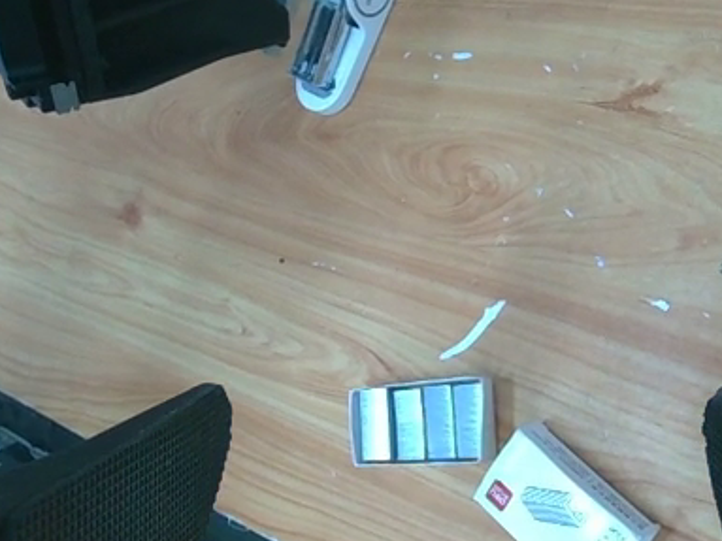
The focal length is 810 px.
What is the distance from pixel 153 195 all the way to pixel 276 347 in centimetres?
11.4

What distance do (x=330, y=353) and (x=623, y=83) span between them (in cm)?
15.7

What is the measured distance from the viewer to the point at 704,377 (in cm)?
24.3

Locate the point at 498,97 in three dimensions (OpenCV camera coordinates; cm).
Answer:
(5.2, -6.5, 30.2)

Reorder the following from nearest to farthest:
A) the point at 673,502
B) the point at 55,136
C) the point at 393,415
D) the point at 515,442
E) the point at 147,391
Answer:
the point at 673,502 < the point at 515,442 < the point at 393,415 < the point at 147,391 < the point at 55,136

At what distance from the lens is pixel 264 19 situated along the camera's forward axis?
0.995ft

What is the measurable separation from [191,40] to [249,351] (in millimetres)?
138

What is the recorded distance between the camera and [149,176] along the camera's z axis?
42.4 centimetres

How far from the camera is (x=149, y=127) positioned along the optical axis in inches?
16.82

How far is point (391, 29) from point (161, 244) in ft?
0.515

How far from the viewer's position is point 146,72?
282 millimetres

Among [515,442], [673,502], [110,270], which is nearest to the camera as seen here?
[673,502]

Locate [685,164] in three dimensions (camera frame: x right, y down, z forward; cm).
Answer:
(10.6, -3.5, 25.4)

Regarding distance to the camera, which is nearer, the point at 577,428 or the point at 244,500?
the point at 577,428

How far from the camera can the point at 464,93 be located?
31.2 centimetres

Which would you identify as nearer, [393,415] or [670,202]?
[670,202]

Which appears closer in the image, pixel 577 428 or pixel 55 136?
pixel 577 428

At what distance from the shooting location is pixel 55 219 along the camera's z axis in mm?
469

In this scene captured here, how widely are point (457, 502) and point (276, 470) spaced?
0.296 feet

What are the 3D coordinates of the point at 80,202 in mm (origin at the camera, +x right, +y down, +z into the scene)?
(-145, -35, 457)

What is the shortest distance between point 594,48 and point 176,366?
23.9 cm

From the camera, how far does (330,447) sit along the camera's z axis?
0.334 meters

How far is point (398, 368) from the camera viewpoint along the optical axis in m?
0.317
